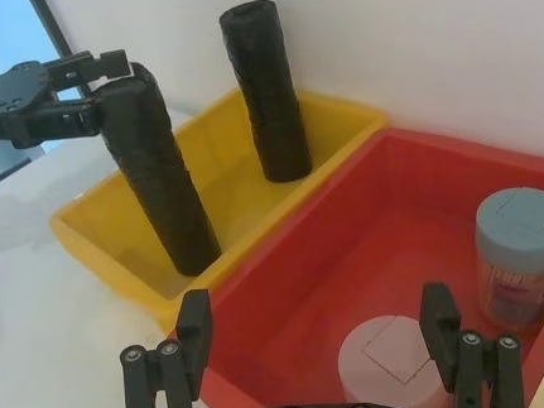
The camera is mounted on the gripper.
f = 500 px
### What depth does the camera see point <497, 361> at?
It's about 13.9 centimetres away.

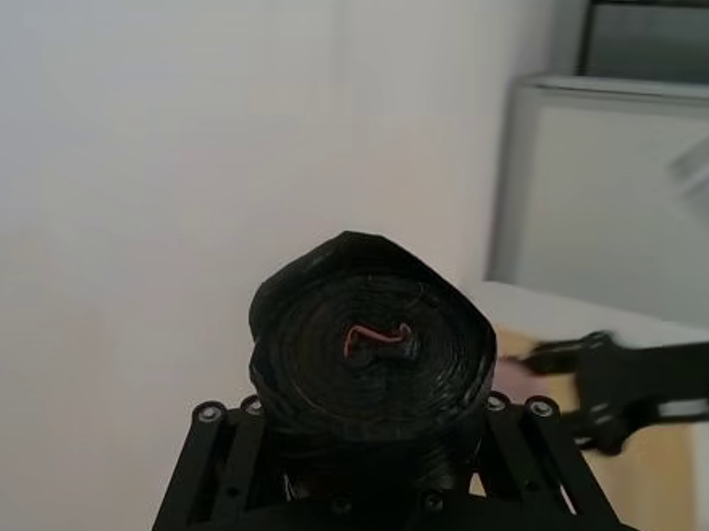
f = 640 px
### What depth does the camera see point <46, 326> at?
It's about 22.8 centimetres away.

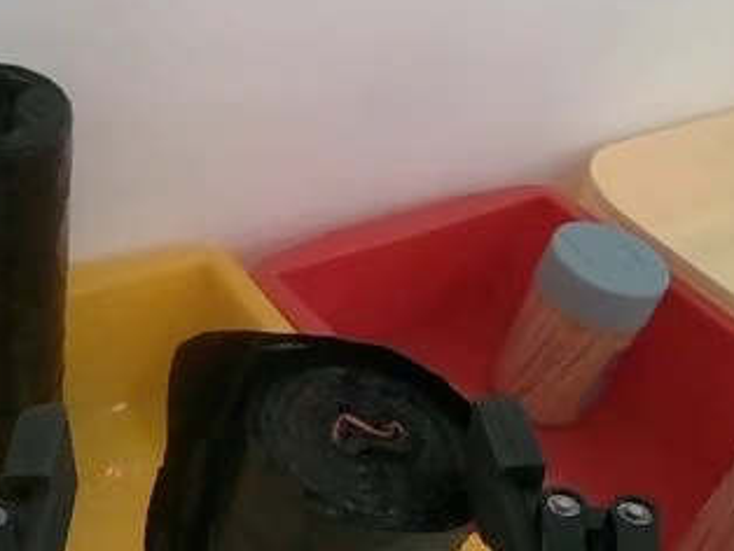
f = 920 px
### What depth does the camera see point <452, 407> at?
It's about 18.8 centimetres away.

